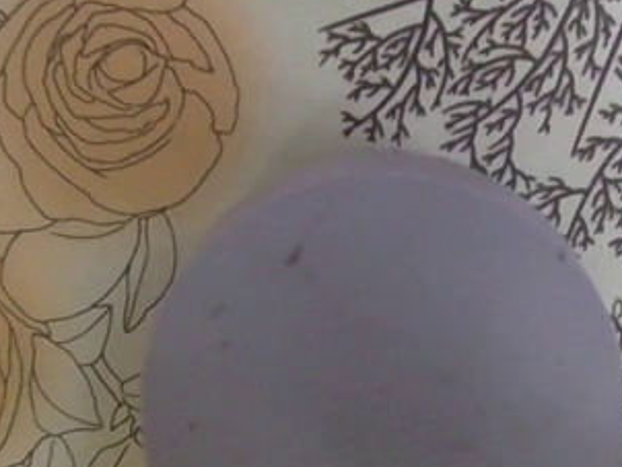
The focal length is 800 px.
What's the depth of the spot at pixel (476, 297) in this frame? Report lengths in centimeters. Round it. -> ~6 cm
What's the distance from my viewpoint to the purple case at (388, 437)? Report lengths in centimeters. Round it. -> ~6 cm
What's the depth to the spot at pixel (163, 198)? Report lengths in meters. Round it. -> ~0.09 m
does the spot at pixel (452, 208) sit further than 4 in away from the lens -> nope
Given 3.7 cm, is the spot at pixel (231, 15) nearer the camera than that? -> nope
